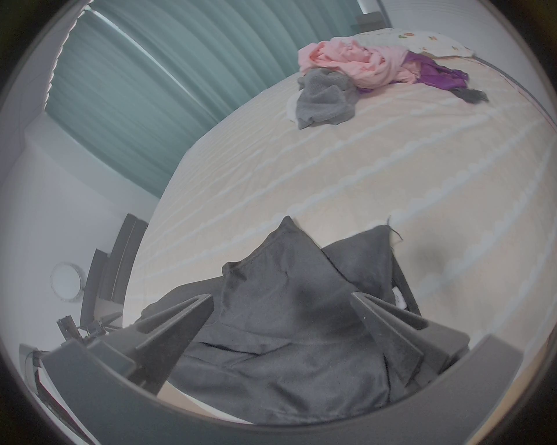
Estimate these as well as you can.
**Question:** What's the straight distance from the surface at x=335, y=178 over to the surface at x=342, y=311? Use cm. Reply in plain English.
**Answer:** Just about 16.9 centimeters.

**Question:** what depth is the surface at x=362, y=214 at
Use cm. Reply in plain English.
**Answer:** I'd say 16.1 centimeters.

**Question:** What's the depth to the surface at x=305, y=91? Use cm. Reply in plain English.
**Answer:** About 26.9 centimeters.

